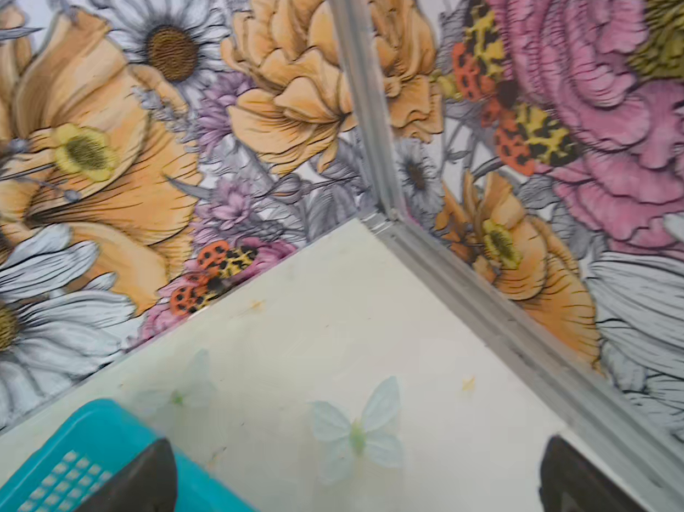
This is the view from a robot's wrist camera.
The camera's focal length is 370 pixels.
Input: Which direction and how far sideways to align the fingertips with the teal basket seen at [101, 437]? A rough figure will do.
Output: 25 cm left
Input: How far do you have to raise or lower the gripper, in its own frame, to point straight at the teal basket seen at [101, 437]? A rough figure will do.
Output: 23 cm down
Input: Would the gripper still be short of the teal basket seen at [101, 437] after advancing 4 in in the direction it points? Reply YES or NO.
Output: YES
